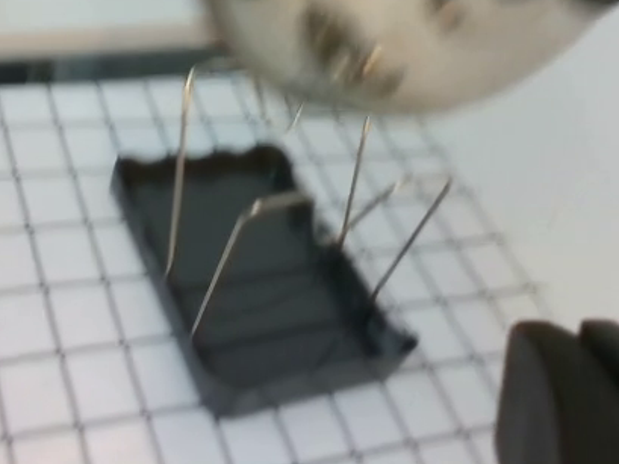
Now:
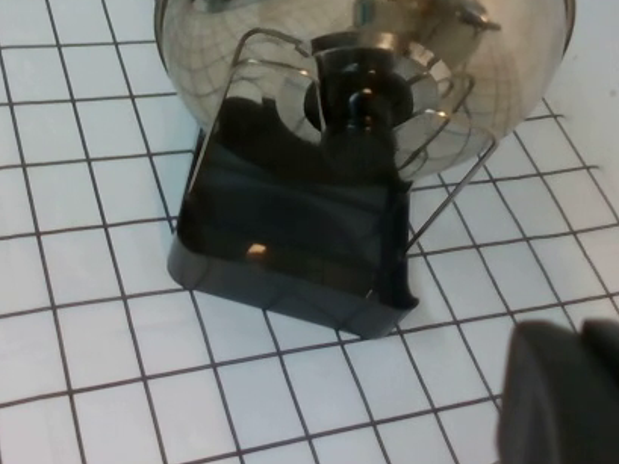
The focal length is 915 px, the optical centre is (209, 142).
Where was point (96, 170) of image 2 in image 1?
[52, 299]
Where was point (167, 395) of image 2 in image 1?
out of view
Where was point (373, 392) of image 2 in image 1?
out of view
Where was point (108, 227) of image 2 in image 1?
[63, 355]
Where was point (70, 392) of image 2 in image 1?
out of view
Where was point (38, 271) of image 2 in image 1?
out of view
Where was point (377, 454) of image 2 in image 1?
out of view
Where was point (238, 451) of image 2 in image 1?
out of view
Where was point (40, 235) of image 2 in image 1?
out of view
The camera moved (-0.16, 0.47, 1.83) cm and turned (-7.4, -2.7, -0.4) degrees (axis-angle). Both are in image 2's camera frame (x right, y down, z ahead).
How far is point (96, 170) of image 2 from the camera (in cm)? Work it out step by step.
In image 1: (52, 299)
Lens distortion: small
Corrected for the turn = (52, 299) rotated by (7.4, 2.7, 0.4) degrees = (97, 178)
Parallax in y = 178 - 170 = 8 px, too small to triangulate
Depth ≈ 57.5 cm
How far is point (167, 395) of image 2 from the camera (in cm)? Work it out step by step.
In image 1: out of view, so can't triangulate
Depth ≈ 49.5 cm
